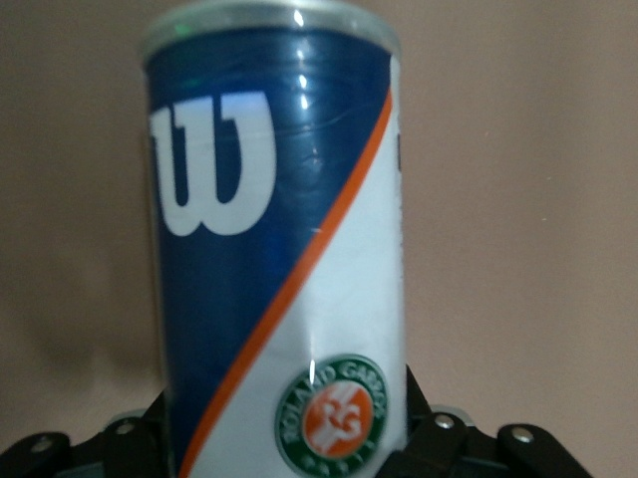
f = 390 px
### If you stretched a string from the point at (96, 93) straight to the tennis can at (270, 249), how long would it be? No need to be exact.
12cm

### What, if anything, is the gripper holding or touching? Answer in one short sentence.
The gripper appears to be holding a blue and white Wilson can with an orange stripe.

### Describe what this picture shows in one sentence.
A blue and white Wilson can with an orange diagonal stripe and a round green and orange Roland Garros logo stands between black gripper fingers against a plain brownish background.

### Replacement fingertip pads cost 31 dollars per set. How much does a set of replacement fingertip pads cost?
31 dollars

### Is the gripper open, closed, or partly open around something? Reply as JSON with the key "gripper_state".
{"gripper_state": "partly open around something"}

